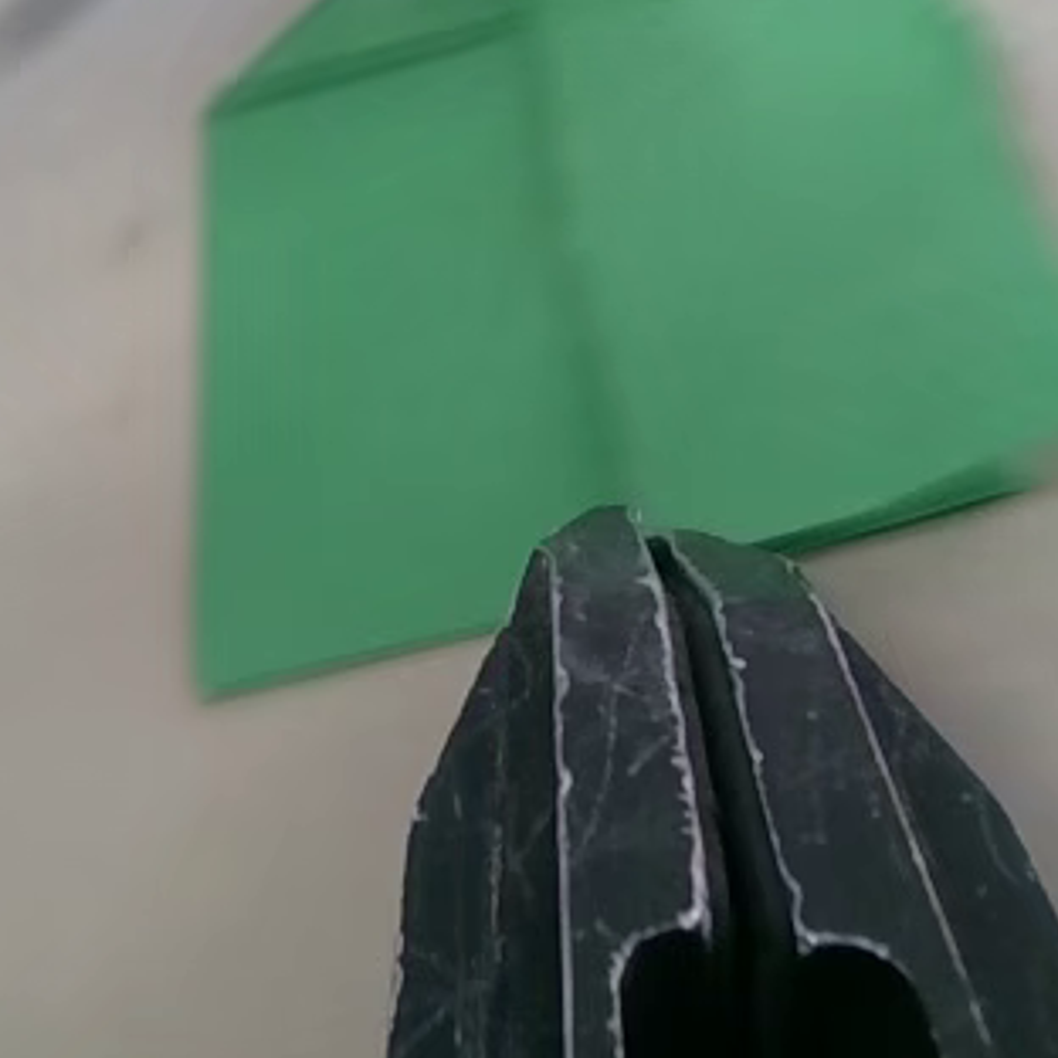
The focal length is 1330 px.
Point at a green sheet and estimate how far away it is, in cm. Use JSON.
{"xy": [642, 208], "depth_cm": 13.6}
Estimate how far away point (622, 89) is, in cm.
14.7
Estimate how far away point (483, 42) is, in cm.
16.0
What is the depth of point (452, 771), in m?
0.070
